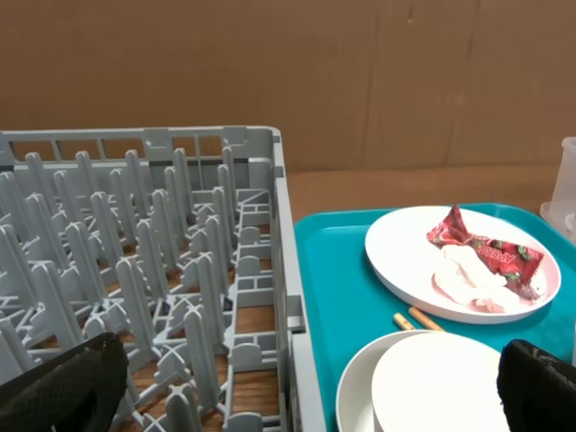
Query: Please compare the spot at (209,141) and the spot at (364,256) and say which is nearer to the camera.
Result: the spot at (364,256)
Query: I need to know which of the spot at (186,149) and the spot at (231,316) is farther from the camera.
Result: the spot at (186,149)
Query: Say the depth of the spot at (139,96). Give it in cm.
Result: 55 cm
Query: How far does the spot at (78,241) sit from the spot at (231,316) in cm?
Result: 13 cm
